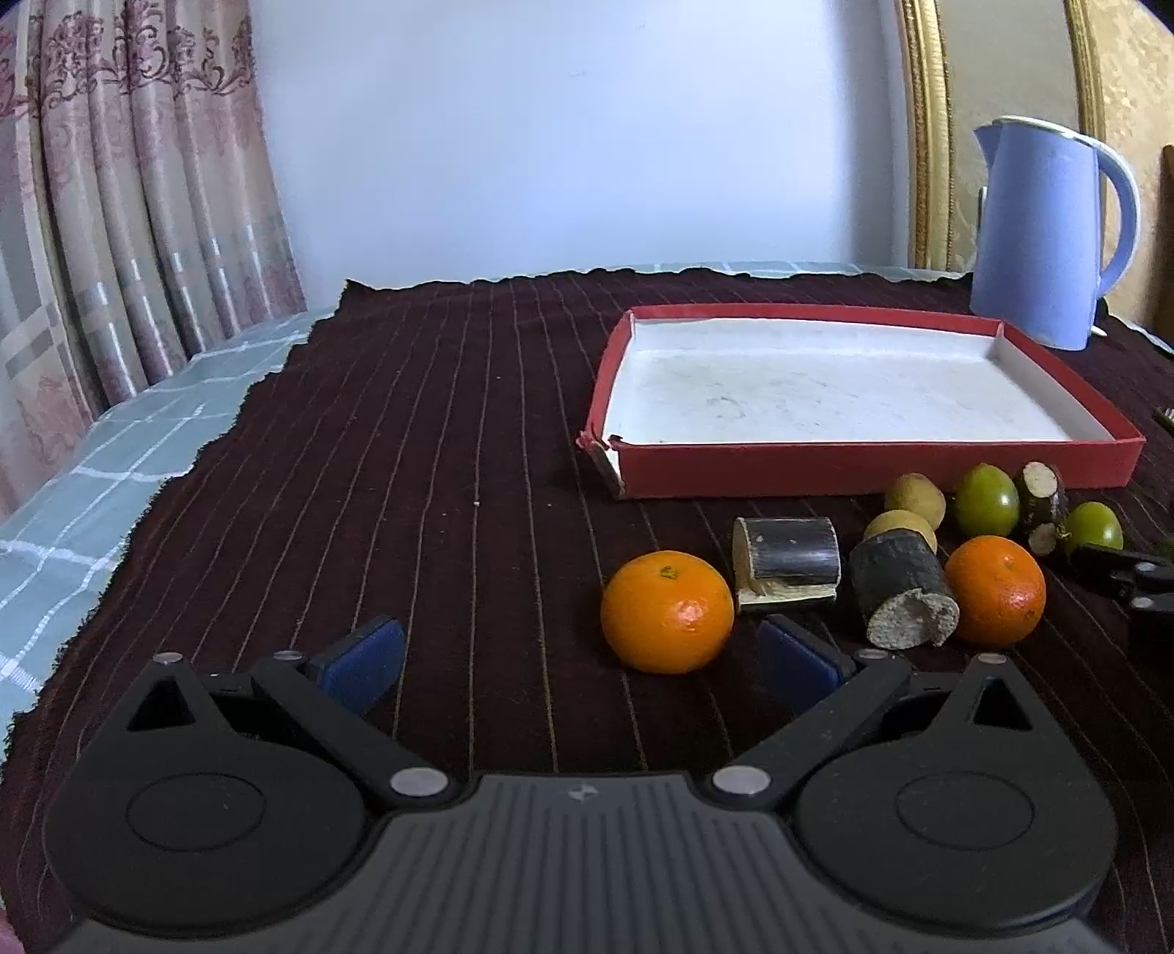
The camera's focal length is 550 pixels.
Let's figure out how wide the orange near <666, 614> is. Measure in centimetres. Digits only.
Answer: 4.1
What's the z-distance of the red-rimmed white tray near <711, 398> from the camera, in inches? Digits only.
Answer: 12.6
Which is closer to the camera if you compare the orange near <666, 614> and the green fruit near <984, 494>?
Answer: orange
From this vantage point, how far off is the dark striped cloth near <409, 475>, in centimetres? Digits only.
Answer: 28.4
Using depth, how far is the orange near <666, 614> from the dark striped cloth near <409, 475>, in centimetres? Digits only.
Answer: 17.9
